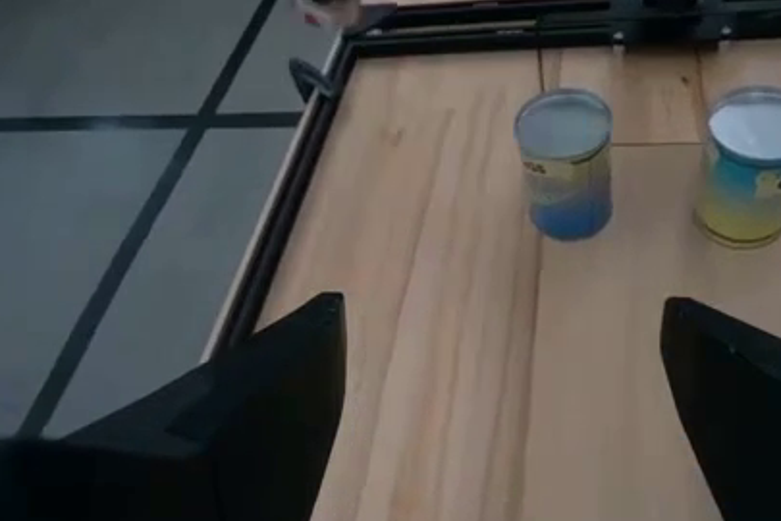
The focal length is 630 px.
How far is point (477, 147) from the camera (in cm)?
63.5
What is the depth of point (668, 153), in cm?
54.3
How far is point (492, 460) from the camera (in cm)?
44.1
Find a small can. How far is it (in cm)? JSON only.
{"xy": [760, 120], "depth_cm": 41.3}
